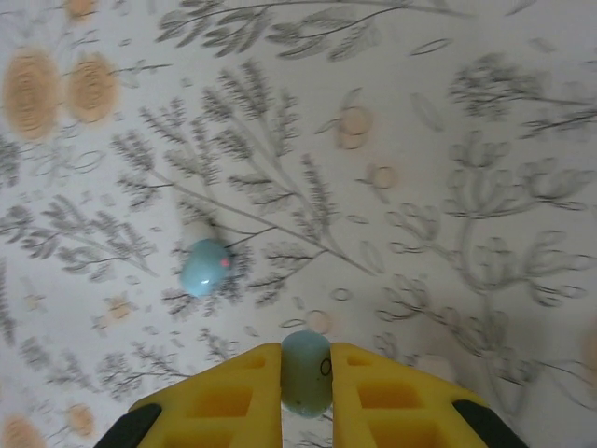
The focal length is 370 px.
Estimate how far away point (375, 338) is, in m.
0.12
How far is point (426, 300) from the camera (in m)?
0.11
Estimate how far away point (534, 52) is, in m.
0.10
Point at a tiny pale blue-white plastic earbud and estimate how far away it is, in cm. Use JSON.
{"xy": [206, 268], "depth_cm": 12.9}
